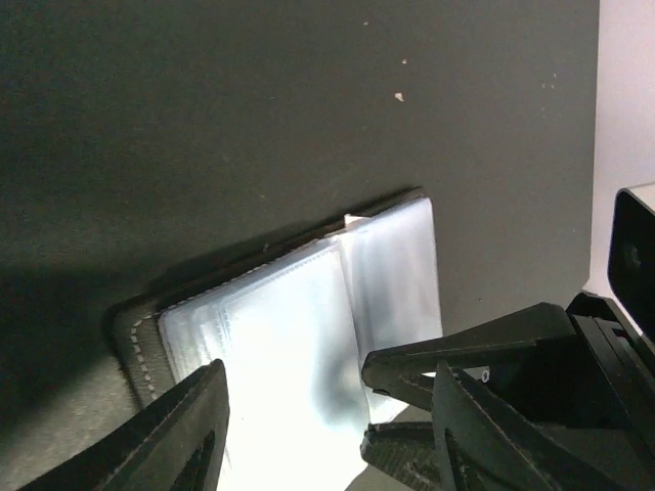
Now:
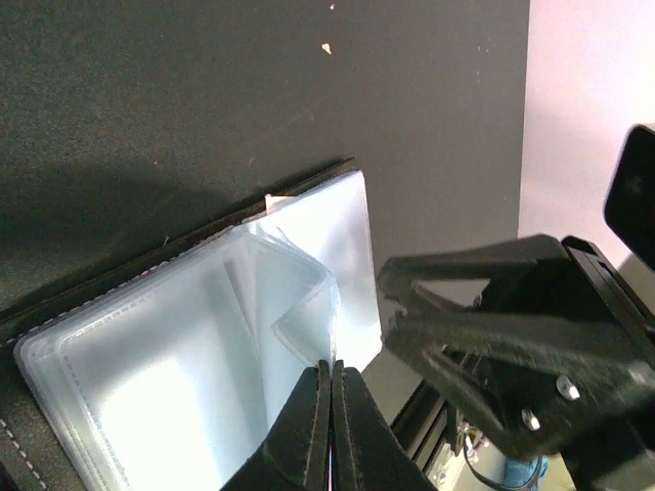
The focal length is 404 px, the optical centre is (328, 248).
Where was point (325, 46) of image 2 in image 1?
[398, 95]
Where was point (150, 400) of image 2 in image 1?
[252, 386]
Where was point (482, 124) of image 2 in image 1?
[552, 157]
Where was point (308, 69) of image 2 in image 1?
[383, 115]
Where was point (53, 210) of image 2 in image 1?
[192, 230]
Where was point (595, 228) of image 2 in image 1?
out of view
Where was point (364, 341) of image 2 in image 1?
hidden
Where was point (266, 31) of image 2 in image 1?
[350, 87]
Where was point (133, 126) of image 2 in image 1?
[249, 167]
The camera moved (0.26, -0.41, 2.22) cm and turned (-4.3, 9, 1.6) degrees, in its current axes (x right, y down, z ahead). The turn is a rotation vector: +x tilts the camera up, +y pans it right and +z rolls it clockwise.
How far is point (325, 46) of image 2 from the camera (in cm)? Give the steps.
Match in image 1: (398, 95)
Lens distortion: small
With the camera's turn undone = (398, 95) rotated by (4.3, -9, -1.6) degrees = (330, 61)
Shift in y = 61 - 46 = 15 px
Pixels from centre = 61 - 248 = -187 px
Depth = (focal length × move down - pixels from centre × move ahead) / shift = (404 × (-0.41) - (-187) × 2.22) / 15 = (-165.64 - (-415.14)) / 15 = 249.5 / 15 = 16.6 cm
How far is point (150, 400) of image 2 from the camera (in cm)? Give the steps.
Match in image 1: (252, 386)
Lens distortion: small
With the camera's turn undone = (252, 386) rotated by (4.3, -9, -1.6) degrees = (190, 361)
Shift in x = 190 - 150 = 40 px
Pixels from centre = 190 - 328 = -138 px
Depth = (focal length × move right - pixels from centre × move ahead) / shift = (404 × 0.26 - (-138) × 2.22) / 40 = (105.04 - (-306.36)) / 40 = 411.4 / 40 = 10.3 cm
